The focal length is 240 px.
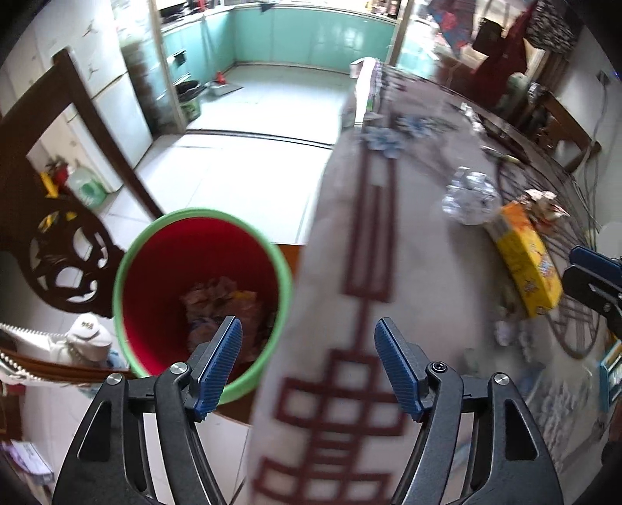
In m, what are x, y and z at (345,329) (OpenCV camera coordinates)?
(0.029, 0.056, 0.173)

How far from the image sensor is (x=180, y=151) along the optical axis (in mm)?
1271

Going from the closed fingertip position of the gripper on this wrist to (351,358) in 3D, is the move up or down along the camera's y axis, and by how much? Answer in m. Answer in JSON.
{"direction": "down", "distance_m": 0.042}

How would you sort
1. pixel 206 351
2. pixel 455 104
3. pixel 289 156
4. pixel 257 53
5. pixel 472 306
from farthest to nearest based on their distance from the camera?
pixel 257 53, pixel 289 156, pixel 455 104, pixel 472 306, pixel 206 351

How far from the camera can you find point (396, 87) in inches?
14.64

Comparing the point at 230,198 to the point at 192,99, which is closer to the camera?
the point at 230,198

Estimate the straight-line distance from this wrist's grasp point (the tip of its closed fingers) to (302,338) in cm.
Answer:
5.4

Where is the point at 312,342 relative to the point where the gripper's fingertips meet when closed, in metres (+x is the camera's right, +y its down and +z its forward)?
(0.005, 0.030, 0.039)

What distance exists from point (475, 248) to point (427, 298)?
96 mm

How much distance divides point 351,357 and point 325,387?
0.030 m

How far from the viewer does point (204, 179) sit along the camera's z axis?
46.26 inches

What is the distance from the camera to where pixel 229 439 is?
66.6 cm

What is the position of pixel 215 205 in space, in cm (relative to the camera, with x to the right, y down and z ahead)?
(-45.1, -24.5, 110.3)

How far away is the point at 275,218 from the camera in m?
1.092

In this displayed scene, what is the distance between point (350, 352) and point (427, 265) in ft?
0.352

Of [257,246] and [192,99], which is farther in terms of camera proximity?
[192,99]

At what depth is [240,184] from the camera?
116.8 cm

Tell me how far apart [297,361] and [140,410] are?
12.3 cm

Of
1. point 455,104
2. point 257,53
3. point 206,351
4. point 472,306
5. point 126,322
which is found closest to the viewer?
point 206,351

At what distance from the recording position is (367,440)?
5.32 inches

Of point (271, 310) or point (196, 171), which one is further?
point (196, 171)

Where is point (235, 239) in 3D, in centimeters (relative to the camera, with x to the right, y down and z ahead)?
(-9.9, -2.1, 32.1)

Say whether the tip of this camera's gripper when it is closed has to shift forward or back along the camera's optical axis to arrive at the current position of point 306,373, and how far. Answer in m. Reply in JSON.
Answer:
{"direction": "forward", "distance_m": 0.028}

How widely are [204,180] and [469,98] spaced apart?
56.08 inches

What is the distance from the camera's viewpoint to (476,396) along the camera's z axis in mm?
56

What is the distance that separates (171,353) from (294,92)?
2036 millimetres

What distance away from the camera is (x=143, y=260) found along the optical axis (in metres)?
0.284
